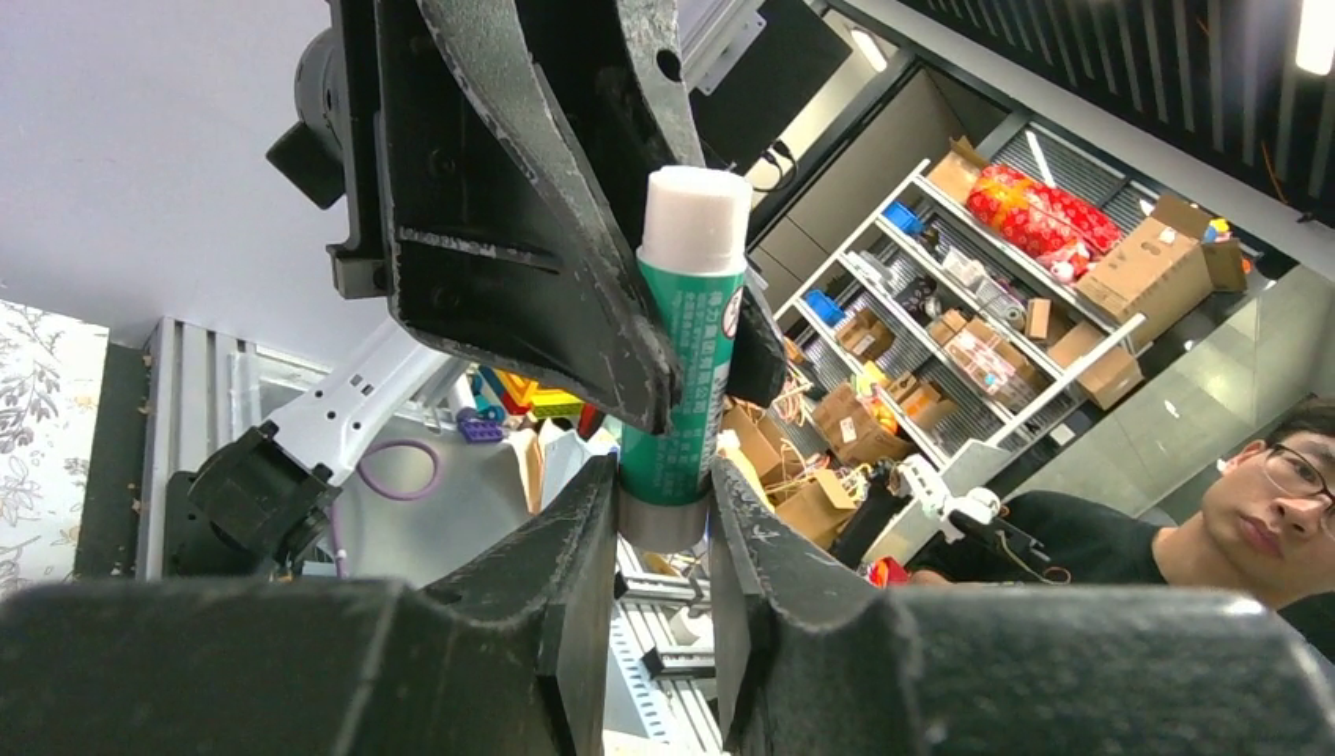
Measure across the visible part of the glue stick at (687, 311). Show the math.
Actual span ≈ 7.4 cm
Edge pixels: (667, 551), (699, 168)
Span in pixels = √((699 - 667)² + (551 - 168)²) = 384 px
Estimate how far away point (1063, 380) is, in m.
3.316
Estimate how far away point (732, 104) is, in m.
0.896
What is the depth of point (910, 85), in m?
4.901
